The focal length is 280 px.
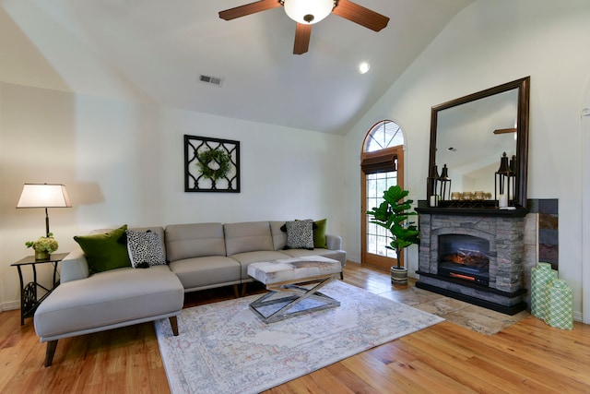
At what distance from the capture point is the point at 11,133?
10.2ft

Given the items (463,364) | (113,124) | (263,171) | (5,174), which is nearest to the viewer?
(463,364)

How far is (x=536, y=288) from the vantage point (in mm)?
2893

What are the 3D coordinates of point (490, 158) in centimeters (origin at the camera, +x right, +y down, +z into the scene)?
(235, -46, 339)

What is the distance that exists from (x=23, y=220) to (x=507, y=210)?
533 cm

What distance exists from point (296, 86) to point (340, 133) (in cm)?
168

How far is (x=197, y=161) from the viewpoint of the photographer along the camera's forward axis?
423cm

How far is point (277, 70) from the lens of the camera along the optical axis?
3.92 meters

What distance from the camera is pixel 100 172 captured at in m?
3.59

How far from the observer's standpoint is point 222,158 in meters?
4.38

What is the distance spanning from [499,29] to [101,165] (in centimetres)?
515

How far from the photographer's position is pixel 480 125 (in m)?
3.51

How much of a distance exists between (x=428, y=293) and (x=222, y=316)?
256 centimetres

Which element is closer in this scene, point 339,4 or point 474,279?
point 339,4

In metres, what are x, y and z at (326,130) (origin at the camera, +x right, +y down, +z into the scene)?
(0.61, -1.28, 5.45)

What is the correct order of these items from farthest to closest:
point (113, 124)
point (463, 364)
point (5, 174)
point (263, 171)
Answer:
point (263, 171)
point (113, 124)
point (5, 174)
point (463, 364)

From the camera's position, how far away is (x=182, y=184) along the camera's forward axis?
163 inches

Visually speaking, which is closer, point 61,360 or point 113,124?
point 61,360

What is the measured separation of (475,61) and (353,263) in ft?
11.9

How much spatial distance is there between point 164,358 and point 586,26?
4.81 metres

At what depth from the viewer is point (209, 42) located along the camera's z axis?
3.35 meters

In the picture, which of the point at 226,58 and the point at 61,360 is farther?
the point at 226,58

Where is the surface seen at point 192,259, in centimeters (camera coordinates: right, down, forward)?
(-130, 79, 358)
